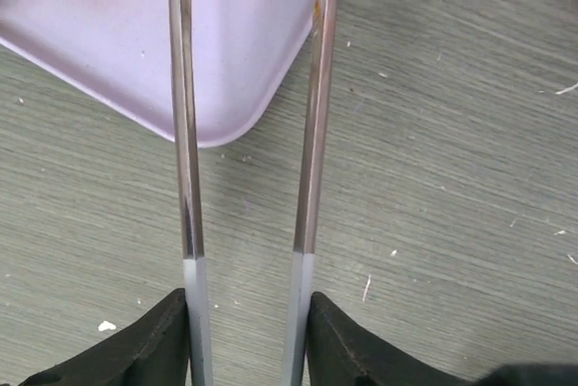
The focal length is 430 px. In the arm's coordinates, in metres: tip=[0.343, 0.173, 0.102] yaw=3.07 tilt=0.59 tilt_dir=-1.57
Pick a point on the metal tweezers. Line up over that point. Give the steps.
Metal tweezers: at (199, 310)
Where the gripper would land: (256, 233)
Offset right in the image ≈ -0.013 m
Offset up in the image ≈ 0.002 m
Image right, in the arm's axes = (cos(yaw), sin(yaw)) = (cos(3.07), sin(3.07)) = (-0.997, 0.072)
Image up, in the arm's axes = (-sin(yaw), cos(yaw)) = (-0.072, -0.997)
Move = offset right × image right + offset up × image up = -0.013 × (-0.997, 0.072) + 0.002 × (-0.072, -0.997) = (0.013, -0.003) m
Target = tip + move = (0.343, 0.173) + (0.013, -0.003) = (0.356, 0.170) m
Distance to move = √(0.013² + (-0.003)²) = 0.013 m
Lined up before moving (within 0.02 m)? 0.013 < 0.02, so yes
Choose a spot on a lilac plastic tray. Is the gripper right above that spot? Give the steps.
Lilac plastic tray: at (96, 40)
Where the gripper would land: (256, 233)
Offset right in the image ≈ -0.075 m
Offset up in the image ≈ 0.095 m
Image right, in the arm's axes = (cos(yaw), sin(yaw)) = (cos(3.07), sin(3.07)) = (-0.997, 0.072)
Image up, in the arm's axes = (-sin(yaw), cos(yaw)) = (-0.072, -0.997)
Move = offset right × image right + offset up × image up = -0.075 × (-0.997, 0.072) + 0.095 × (-0.072, -0.997) = (0.068, -0.100) m
Target = tip + move = (0.343, 0.173) + (0.068, -0.100) = (0.411, 0.073) m
Distance to move = √(0.068² + (-0.100)²) = 0.121 m
Lined up (within 0.02 m)? 0.121 ≥ 0.02, so no
